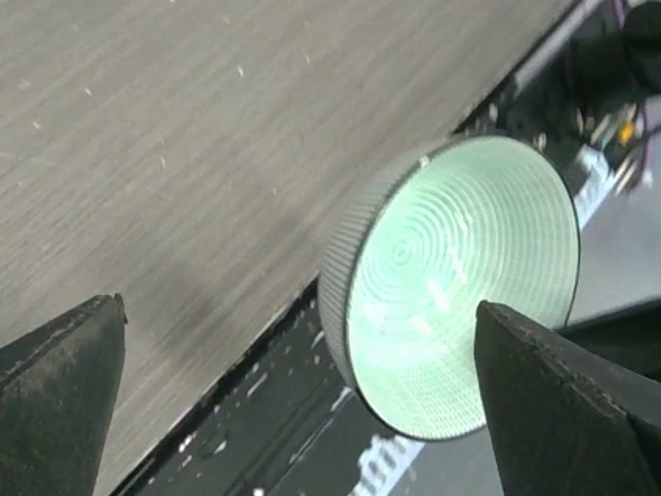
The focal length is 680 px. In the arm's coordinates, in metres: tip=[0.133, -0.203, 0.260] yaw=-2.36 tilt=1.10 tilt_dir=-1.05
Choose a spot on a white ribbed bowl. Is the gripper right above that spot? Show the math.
White ribbed bowl: at (457, 230)
Going straight down, the gripper lands at: (96, 320)
Offset right in the image ≈ 0.105 m
Offset up in the image ≈ 0.034 m
Image right, in the arm's axes = (cos(yaw), sin(yaw)) = (cos(-2.36), sin(-2.36)) = (-0.710, -0.704)
Image up, in the arm's axes = (-sin(yaw), cos(yaw)) = (0.704, -0.710)
Move = offset right * image right + offset up * image up = 0.105 * (-0.710, -0.704) + 0.034 * (0.704, -0.710) = (-0.051, -0.098) m
New position = tip + move = (0.133, -0.203) + (-0.051, -0.098) = (0.082, -0.301) m
Length of the move = sqrt((-0.051)^2 + (-0.098)^2) = 0.110 m
Lined up (within 0.02 m)? 0.110 >= 0.02, so no
